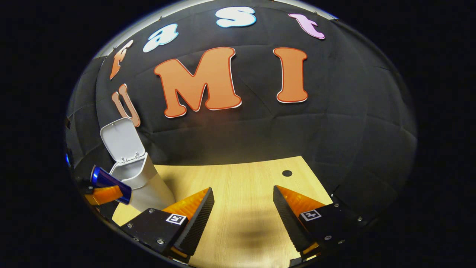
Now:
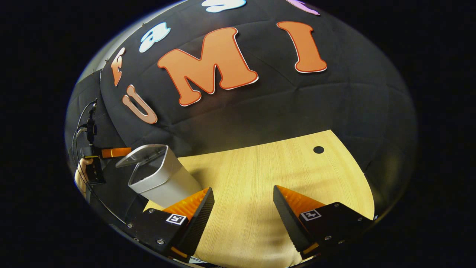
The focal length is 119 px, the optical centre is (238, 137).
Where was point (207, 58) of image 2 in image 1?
[200, 75]
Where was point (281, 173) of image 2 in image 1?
[250, 191]
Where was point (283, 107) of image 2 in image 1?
[259, 132]
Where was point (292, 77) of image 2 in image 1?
[272, 106]
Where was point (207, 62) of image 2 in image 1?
[199, 79]
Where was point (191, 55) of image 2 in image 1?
[187, 69]
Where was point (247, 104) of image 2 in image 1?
[226, 125]
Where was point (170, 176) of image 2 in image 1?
[147, 182]
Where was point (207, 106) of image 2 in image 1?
[190, 122]
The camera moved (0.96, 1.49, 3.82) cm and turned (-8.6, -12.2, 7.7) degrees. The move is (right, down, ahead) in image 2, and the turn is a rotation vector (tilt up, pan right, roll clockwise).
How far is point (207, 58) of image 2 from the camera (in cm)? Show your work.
Match in image 1: (200, 75)
Lens distortion: too large to triangulate
Depth ≈ 32.0 cm
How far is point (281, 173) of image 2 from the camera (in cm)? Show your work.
Match in image 1: (250, 191)
Lens distortion: too large to triangulate
Depth ≈ 40.7 cm
